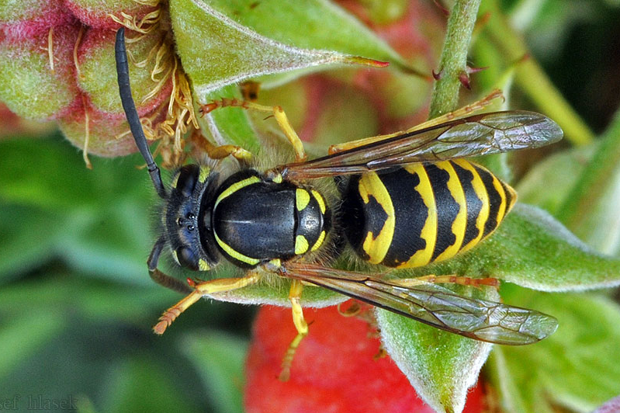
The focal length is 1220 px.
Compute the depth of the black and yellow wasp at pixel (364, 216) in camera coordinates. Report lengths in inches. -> Estimated at 2 in.
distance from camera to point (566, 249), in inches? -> Estimated at 2 in.
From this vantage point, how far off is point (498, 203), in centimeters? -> I'd say 5 cm.
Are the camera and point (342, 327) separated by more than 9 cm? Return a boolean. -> false
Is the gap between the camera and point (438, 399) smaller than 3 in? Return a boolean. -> true
